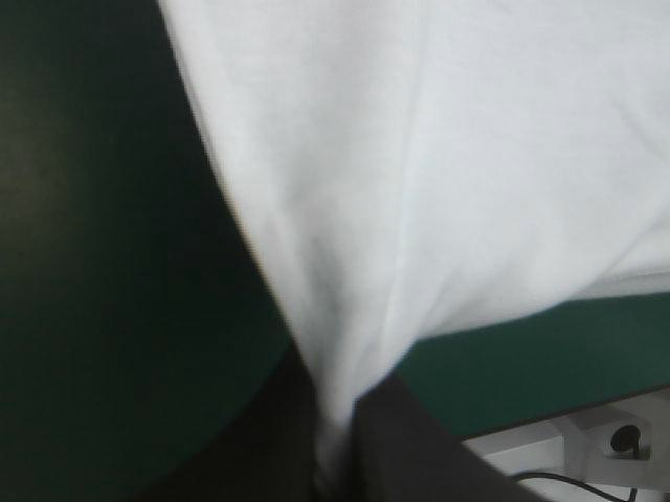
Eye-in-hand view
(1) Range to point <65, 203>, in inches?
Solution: 5.6 inches.
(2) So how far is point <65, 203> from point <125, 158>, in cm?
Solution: ~2.0 centimetres
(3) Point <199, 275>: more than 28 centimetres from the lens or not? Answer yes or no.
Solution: no
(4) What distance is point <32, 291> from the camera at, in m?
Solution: 0.148 metres from the camera.
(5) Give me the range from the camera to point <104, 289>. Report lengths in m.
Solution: Point <104, 289> sits about 0.151 metres away.
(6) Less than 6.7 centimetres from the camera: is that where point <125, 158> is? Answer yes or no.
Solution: no
